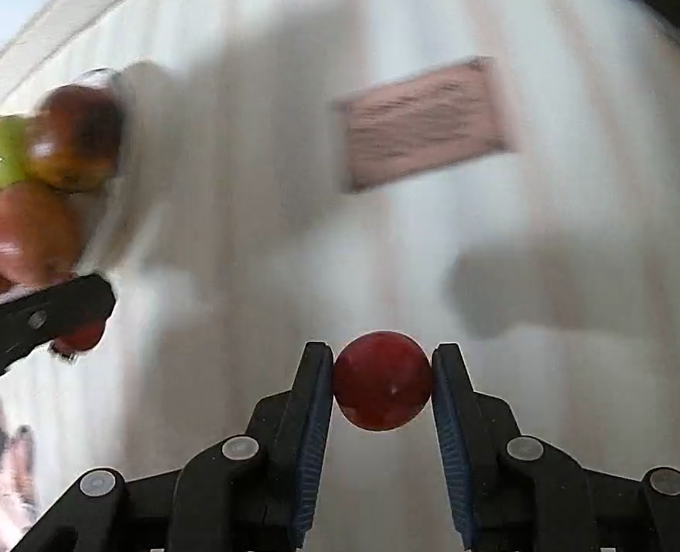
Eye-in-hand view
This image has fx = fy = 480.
Query: How far are the surface at <507, 530> and the surface at <629, 189> from each other?
A) 22 cm
B) 14 cm
Result: B) 14 cm
Query: How far are the surface at <258, 71> and the surface at <243, 468> from each other?
A) 96 cm
B) 59 cm
C) 22 cm
D) 36 cm
Result: C) 22 cm
Query: How far are the surface at <479, 431> and the surface at <579, 148> from each other?
A) 13 cm
B) 23 cm
Result: A) 13 cm
Query: how far away is the surface at <258, 71> from the camera in this shot
A) 35 cm
B) 49 cm
C) 25 cm
Result: C) 25 cm
Query: Determine whether the surface at <629, 189> is located at a distance greater than 25 cm from the camera.
A) Yes
B) No
Result: B) No
